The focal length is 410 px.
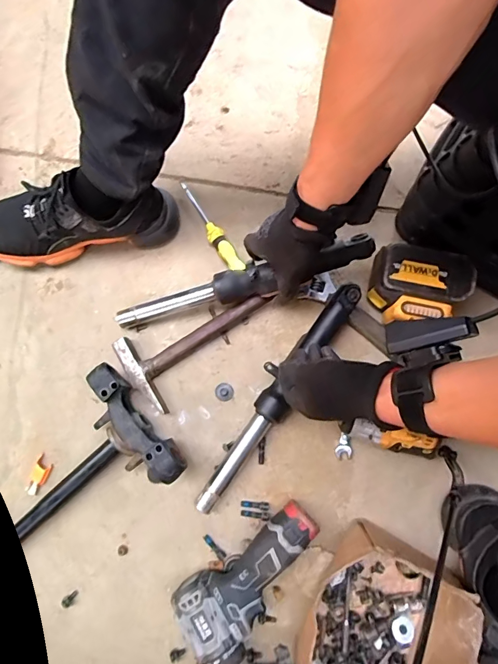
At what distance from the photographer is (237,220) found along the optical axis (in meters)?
0.623

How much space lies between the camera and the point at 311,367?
0.401 m

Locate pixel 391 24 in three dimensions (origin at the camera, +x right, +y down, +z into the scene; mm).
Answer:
(84, -181, 238)

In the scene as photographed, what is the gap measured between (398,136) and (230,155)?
0.381 m

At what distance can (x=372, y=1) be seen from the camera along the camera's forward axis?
0.232m

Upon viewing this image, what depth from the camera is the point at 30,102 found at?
67.3 cm

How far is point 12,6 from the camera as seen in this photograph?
703 mm

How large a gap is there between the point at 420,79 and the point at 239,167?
0.404 m

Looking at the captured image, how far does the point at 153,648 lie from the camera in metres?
0.523

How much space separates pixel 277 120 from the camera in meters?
0.652

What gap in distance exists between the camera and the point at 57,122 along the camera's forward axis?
66.6 centimetres

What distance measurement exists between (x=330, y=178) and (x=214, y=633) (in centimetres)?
50.8

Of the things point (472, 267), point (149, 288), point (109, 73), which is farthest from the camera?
point (149, 288)

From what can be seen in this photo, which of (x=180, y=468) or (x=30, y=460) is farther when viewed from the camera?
(x=30, y=460)

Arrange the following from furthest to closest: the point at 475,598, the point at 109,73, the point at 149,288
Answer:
1. the point at 149,288
2. the point at 475,598
3. the point at 109,73

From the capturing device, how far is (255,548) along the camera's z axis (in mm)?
501

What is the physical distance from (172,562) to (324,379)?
1.135 ft

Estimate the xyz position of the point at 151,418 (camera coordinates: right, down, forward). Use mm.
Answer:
(-137, 122, 572)

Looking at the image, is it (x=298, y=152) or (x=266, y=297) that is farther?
(x=298, y=152)

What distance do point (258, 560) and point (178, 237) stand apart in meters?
0.455

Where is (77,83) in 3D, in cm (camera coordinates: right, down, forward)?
(-17.5, -25.3, 41.4)

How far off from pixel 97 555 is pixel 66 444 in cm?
15.3

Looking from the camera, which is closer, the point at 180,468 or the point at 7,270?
the point at 180,468
